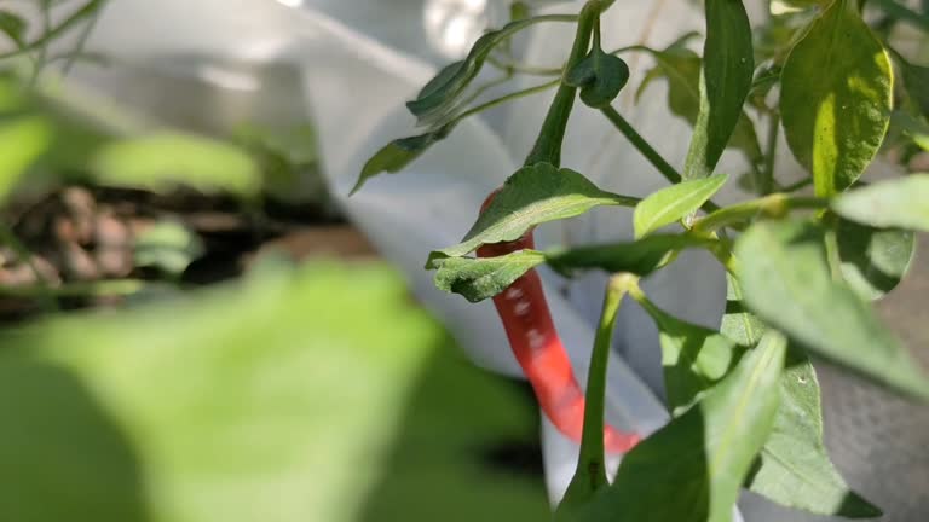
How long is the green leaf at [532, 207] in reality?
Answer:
65 millimetres
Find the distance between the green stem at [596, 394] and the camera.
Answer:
368 millimetres
